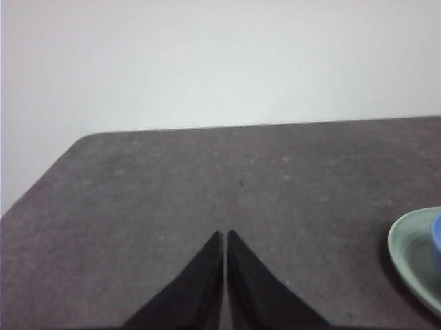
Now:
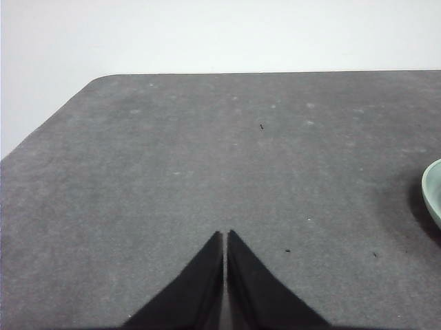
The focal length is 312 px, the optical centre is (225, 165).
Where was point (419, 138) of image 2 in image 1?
[387, 190]
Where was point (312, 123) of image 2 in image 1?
[288, 178]
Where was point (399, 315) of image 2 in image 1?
out of view
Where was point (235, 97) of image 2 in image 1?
[216, 153]
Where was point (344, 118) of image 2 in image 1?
[317, 172]
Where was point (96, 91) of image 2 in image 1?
[82, 151]
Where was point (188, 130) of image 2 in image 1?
[171, 191]
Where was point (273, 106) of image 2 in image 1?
[252, 162]
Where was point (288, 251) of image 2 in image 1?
hidden
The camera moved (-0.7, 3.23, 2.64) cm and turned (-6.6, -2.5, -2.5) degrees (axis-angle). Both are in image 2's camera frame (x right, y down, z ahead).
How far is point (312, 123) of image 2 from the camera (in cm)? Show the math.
In image 1: (288, 178)
Lens distortion: small
With the camera's turn undone = (288, 178) rotated by (6.6, 2.5, 2.5) degrees = (303, 145)
Shift in y = 145 - 123 = 22 px
Pixels from centre = 145 - 165 = -20 px
Depth = (focal length * move down - pixels from centre * move ahead) / shift = (312 * 3.23 - (-20) * 2.64) / 22 = (1007.76 - (-52.8)) / 22 = 1060.56 / 22 = 48.2 cm
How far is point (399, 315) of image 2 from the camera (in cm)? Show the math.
In image 1: out of view, so can't triangulate
Estimated depth ~ 22.1 cm
